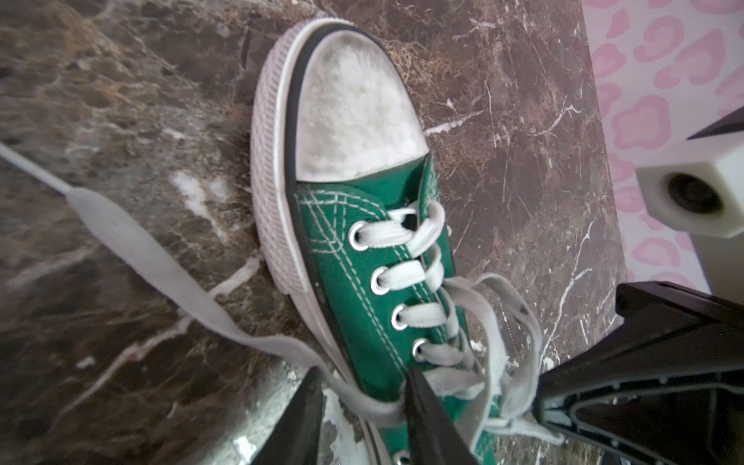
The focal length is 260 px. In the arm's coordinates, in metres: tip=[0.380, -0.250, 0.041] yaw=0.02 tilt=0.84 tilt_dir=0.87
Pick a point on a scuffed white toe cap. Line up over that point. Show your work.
Scuffed white toe cap: pixel (360, 134)
Spot straight below the gripper: (356, 381)
Offset right in the image ≈ -0.007 m
Offset up in the image ≈ 0.081 m
Image right, in the arm's axes = (cos(yaw), sin(yaw)) = (cos(0.02), sin(0.02)) = (1.000, 0.020)
Image up, in the arm's axes = (-sin(yaw), cos(yaw)) = (-0.020, 1.000)
Move = offset right × image right + offset up × image up = -0.007 × (1.000, 0.020) + 0.081 × (-0.020, 1.000) = (-0.009, 0.081) m
Goal = tip + move = (0.380, -0.250) + (-0.009, 0.081) = (0.371, -0.169) m
Distance to move = √((-0.009)² + 0.081²) = 0.081 m
Lined up already (within 0.02 m)? 0.081 ≥ 0.02, so no
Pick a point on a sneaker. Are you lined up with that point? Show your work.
Sneaker: pixel (350, 212)
Spot straight below the gripper: (356, 381)
Offset right in the image ≈ -0.011 m
Offset up in the image ≈ 0.055 m
Image right, in the arm's axes = (cos(yaw), sin(yaw)) = (cos(0.02), sin(0.02)) = (1.000, 0.020)
Image up, in the arm's axes = (-sin(yaw), cos(yaw)) = (-0.020, 1.000)
Move = offset right × image right + offset up × image up = -0.011 × (1.000, 0.020) + 0.055 × (-0.020, 1.000) = (-0.012, 0.055) m
Goal = tip + move = (0.380, -0.250) + (-0.012, 0.055) = (0.368, -0.195) m
Distance to move = √((-0.012)² + 0.055²) = 0.056 m
Lined up (within 0.02 m)? 0.056 ≥ 0.02, so no
